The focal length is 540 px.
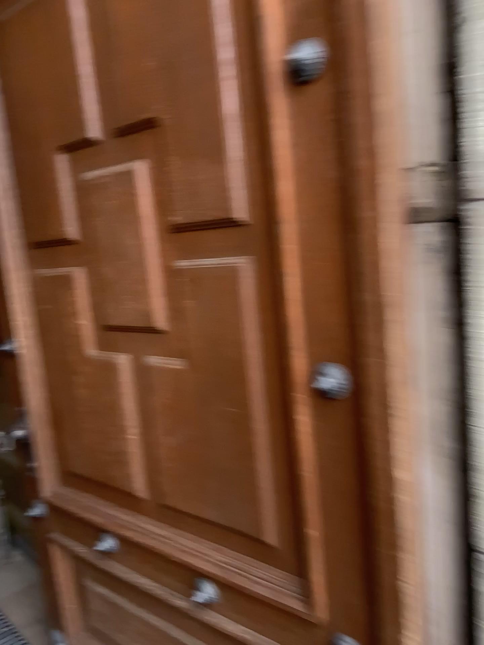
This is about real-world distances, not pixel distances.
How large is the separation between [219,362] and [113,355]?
0.36 m

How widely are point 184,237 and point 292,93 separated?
377 mm

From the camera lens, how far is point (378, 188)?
0.77 m

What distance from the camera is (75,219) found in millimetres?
1340

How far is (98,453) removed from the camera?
1456 millimetres

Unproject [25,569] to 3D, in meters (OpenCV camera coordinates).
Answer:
(-1.06, 1.21, 2.62)

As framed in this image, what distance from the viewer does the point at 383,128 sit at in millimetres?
761

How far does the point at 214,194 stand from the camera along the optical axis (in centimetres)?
103

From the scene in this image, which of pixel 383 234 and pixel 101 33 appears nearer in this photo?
pixel 383 234

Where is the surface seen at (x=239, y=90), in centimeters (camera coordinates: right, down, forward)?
(-1, -41, 96)

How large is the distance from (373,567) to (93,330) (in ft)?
2.80

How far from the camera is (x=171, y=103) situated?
1062 millimetres

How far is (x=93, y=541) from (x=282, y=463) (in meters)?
0.80

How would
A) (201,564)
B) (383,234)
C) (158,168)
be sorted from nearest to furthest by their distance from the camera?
(383,234) → (158,168) → (201,564)

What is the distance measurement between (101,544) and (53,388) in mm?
461

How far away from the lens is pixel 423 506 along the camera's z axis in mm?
880

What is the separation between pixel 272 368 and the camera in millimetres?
1029

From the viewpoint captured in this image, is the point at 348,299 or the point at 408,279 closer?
the point at 408,279

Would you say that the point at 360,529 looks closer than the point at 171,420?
Yes

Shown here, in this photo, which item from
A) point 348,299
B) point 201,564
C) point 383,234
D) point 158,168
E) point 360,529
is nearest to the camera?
point 383,234

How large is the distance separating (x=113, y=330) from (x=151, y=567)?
0.62 metres

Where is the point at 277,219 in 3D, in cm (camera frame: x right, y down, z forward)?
(6, -18, 95)

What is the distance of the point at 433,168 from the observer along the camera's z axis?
2.60ft
